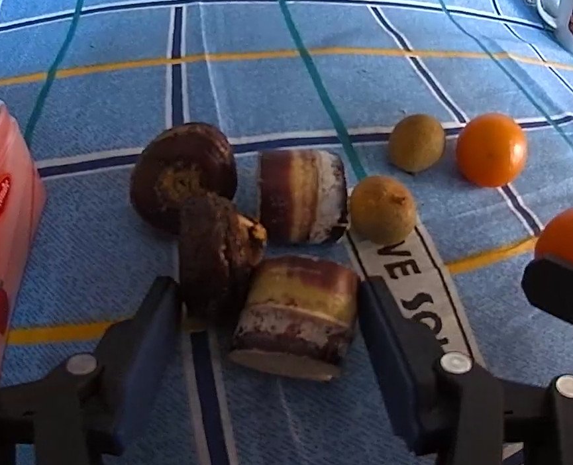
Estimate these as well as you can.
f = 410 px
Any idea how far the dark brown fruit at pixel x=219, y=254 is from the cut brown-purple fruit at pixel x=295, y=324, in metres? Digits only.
0.028
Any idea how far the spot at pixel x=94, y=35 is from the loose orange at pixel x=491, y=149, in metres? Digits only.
0.249
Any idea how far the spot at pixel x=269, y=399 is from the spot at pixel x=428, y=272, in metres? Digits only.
0.077
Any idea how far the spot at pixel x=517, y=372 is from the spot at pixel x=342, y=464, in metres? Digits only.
0.074
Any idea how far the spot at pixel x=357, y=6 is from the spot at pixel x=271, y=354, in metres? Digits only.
0.283
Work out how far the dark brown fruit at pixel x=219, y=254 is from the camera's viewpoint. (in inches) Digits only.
4.2
